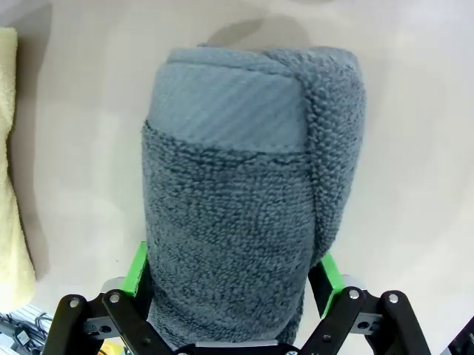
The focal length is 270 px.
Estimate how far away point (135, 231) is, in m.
0.161
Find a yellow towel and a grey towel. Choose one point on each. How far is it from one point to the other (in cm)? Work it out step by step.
Yellow towel: at (17, 274), depth ~ 15.8 cm
Grey towel: at (252, 134), depth ~ 7.9 cm
Difference across the image ~ 20.8 cm
Depth difference = 15.8 - 7.9 = 7.9 cm
Total distance = sqrt(difference across the image**2 + depth difference**2) = sqrt(20.8**2 + 7.9**2) = 22.2 cm
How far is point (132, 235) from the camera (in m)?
0.162
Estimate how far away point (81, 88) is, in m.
0.130
